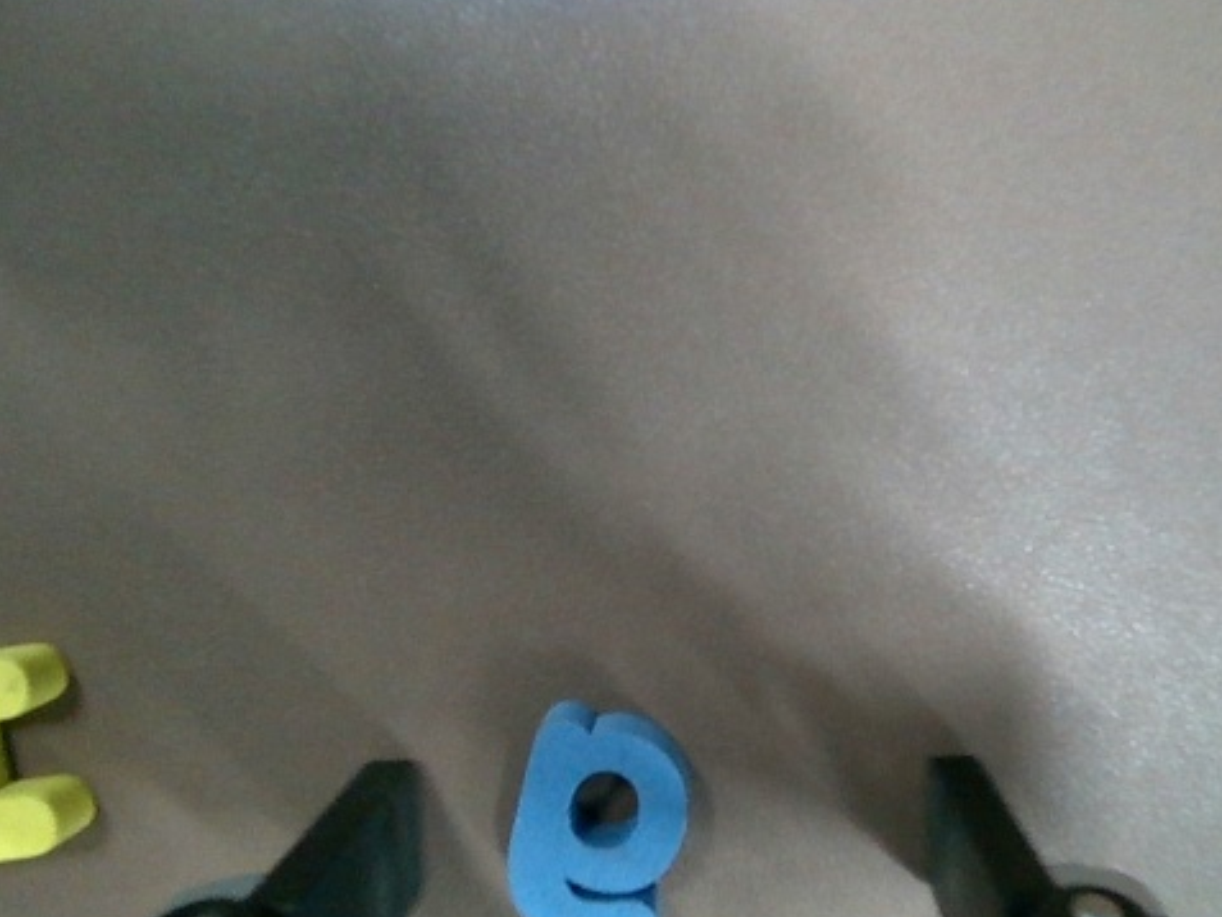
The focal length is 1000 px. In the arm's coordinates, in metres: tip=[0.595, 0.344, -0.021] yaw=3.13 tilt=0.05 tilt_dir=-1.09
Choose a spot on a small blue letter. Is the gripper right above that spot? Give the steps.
Small blue letter: pixel (600, 831)
Going straight down, the gripper lands at: (675, 777)
Offset right in the image ≈ -0.009 m
Offset up in the image ≈ 0.001 m
Image right, in the arm's axes = (cos(yaw), sin(yaw)) = (cos(3.13), sin(3.13)) = (-1.000, 0.012)
Image up, in the arm's axes = (-sin(yaw), cos(yaw)) = (-0.012, -1.000)
Move = offset right * image right + offset up * image up = -0.009 * (-1.000, 0.012) + 0.001 * (-0.012, -1.000) = (0.009, -0.001) m
New position = tip + move = (0.595, 0.344) + (0.009, -0.001) = (0.604, 0.343) m
Distance to move = sqrt(0.009^2 + (-0.001)^2) = 0.009 m
Lined up (within 0.02 m)? 0.009 < 0.02, so yes
